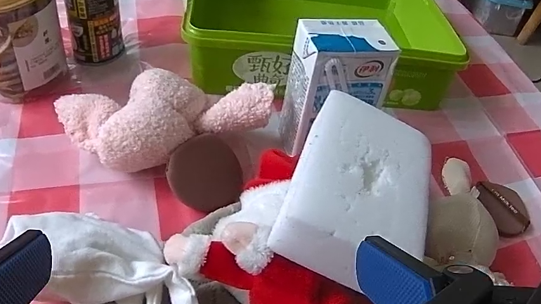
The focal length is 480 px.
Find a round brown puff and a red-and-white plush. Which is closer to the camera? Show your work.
Round brown puff: at (204, 172), depth ≈ 32.5 cm
Red-and-white plush: at (259, 261), depth ≈ 21.5 cm
Compare the depths: 21.5 < 32.5
Answer: red-and-white plush
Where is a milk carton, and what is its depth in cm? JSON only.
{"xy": [341, 71], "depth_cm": 29.9}
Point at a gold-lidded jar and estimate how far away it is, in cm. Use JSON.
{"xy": [11, 26], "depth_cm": 35.3}
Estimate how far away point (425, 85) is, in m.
0.390
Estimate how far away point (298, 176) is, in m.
0.216
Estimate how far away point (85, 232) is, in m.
0.252
